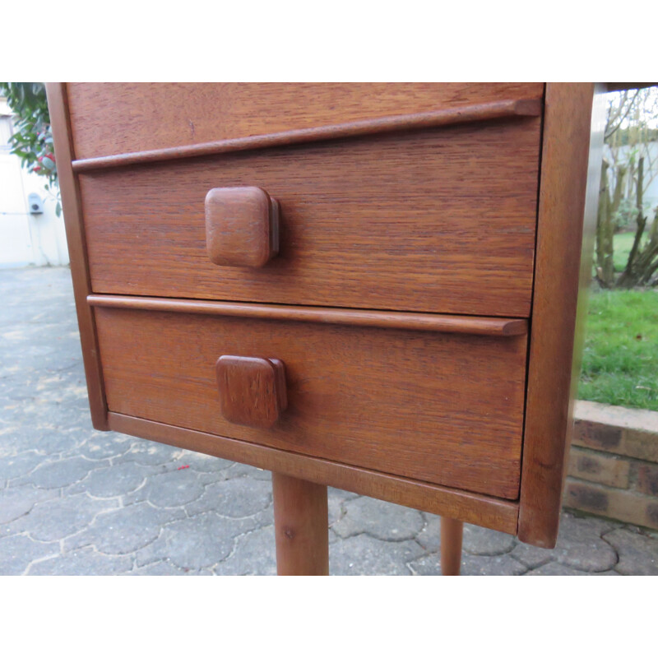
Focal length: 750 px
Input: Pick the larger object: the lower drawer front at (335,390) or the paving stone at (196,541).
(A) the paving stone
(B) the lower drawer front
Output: (B) the lower drawer front
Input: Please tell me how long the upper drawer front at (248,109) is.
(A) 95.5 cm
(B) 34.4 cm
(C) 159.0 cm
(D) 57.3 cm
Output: (B) 34.4 cm
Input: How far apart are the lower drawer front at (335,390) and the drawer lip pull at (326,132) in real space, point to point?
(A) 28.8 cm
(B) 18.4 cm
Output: (B) 18.4 cm
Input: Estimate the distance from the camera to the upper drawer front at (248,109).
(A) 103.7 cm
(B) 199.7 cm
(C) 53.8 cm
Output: (C) 53.8 cm
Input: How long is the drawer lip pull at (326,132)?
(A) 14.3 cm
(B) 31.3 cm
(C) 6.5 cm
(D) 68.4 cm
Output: (B) 31.3 cm
